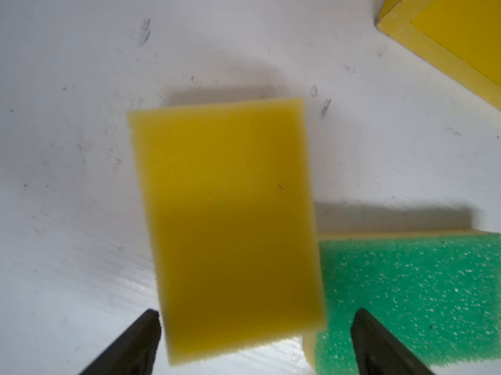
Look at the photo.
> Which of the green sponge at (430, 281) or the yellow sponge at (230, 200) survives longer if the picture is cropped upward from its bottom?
The yellow sponge
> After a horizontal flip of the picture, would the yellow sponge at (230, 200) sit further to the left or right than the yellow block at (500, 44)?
Right
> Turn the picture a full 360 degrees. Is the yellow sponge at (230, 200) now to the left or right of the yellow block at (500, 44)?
Left
